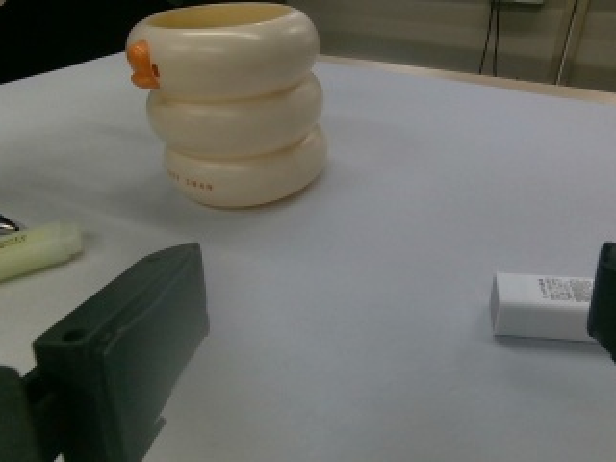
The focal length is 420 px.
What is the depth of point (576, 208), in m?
0.240
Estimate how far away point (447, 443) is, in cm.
13.6
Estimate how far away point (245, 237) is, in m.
0.226
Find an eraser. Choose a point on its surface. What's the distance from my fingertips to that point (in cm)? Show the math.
Where the fingertips would meet: at (392, 254), depth ≈ 11.2 cm
Eraser: at (541, 307), depth ≈ 15.6 cm
Forward = object depth - fingertip depth = 15.6 - 11.2 = 4.4 cm
Right of the fingertips ≈ 6.0 cm
Down from the fingertips ≈ 2.2 cm
Straight-line distance = sqrt(forward^2 + right^2 + down^2) = sqrt(4.4^2 + 6.0^2 + 2.2^2) = 7.8 cm
